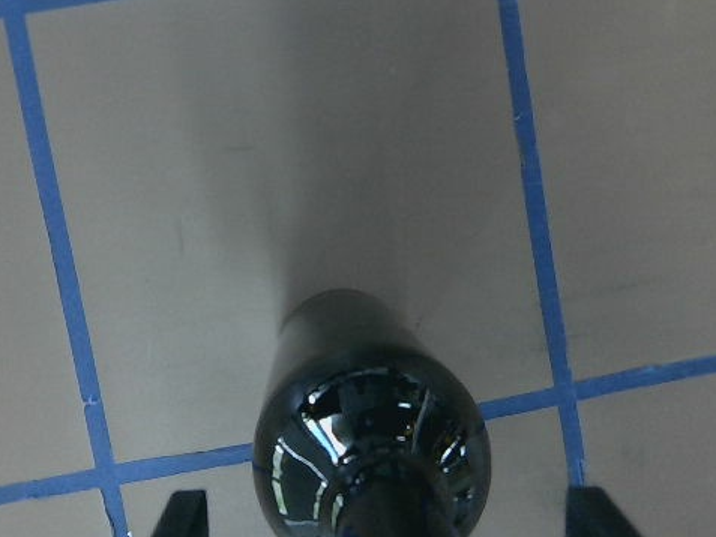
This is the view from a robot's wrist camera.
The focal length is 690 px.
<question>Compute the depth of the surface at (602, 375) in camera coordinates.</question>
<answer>37.3 cm</answer>
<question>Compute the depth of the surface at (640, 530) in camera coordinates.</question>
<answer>38.3 cm</answer>
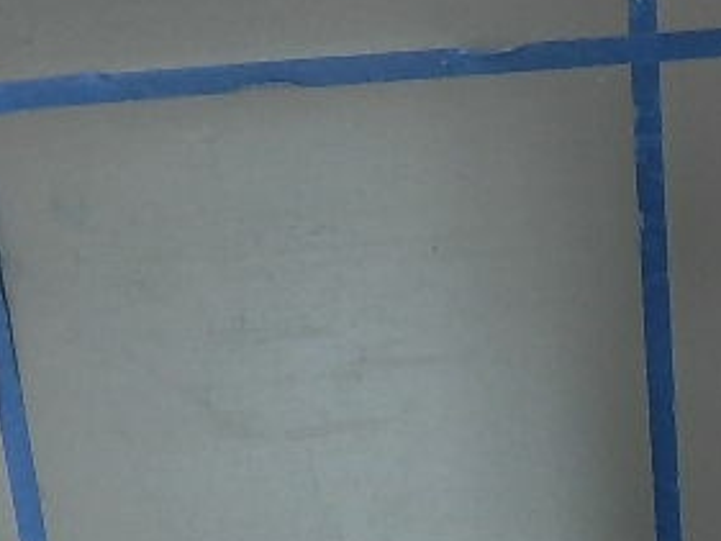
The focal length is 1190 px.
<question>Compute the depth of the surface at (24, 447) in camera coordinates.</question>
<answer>46.5 cm</answer>
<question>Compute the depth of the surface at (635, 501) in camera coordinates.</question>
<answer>43.3 cm</answer>
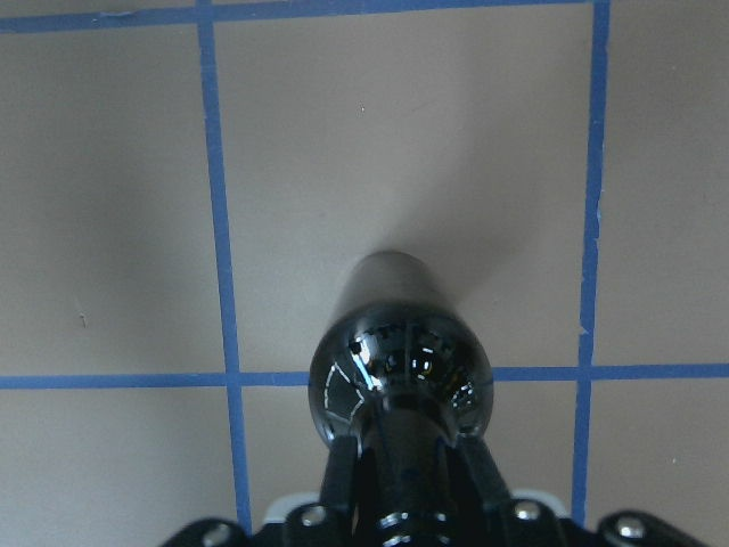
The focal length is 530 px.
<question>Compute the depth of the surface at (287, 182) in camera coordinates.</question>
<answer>34.2 cm</answer>
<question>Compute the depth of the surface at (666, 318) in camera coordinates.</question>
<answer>34.7 cm</answer>
